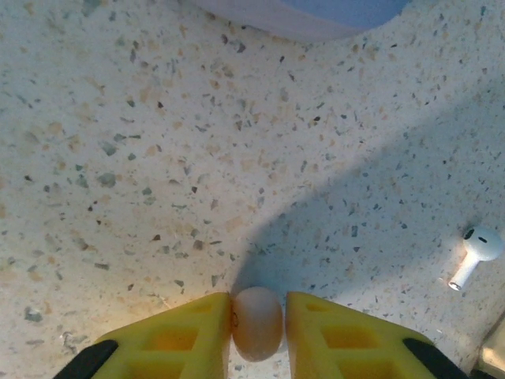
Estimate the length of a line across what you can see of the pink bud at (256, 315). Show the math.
Actual span ~ 2.1 cm
Endpoints: (253, 286), (261, 361)
Span in pixels = sqrt((261 - 253)**2 + (361 - 286)**2) = 75 px
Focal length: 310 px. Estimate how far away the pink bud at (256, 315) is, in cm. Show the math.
Depth = focal length * actual span / span in pixels = 310 * 2.1 / 75 = 8.7 cm
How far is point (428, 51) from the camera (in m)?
0.108
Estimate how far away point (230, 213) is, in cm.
8.7
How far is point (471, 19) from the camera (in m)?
0.114
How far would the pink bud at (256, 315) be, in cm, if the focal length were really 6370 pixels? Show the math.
Depth = focal length * actual span / span in pixels = 6370 * 2.1 / 75 = 178.4 cm
